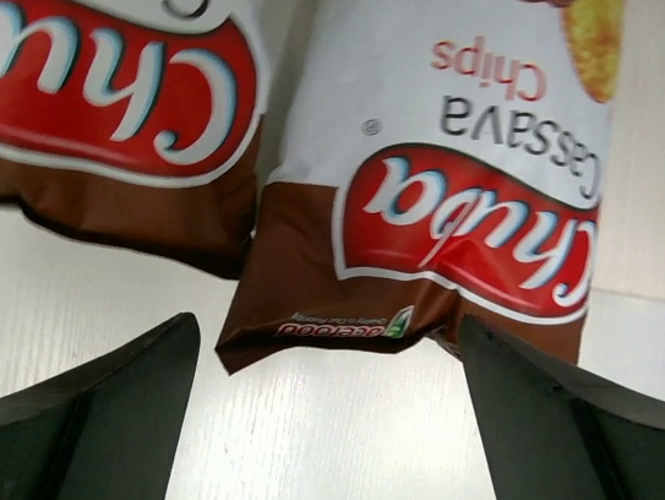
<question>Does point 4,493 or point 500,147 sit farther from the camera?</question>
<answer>It's point 500,147.</answer>
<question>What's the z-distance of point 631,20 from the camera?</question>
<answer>Roughly 0.295 m.</answer>
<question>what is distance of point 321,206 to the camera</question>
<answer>Estimated at 0.164 m.</answer>
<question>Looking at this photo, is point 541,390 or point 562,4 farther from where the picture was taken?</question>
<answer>Point 562,4 is more distant.</answer>
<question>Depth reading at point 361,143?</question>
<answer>Roughly 0.161 m.</answer>
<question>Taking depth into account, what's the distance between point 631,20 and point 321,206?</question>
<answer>Roughly 0.263 m.</answer>
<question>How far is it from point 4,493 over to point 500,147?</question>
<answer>Somewhere around 0.163 m.</answer>
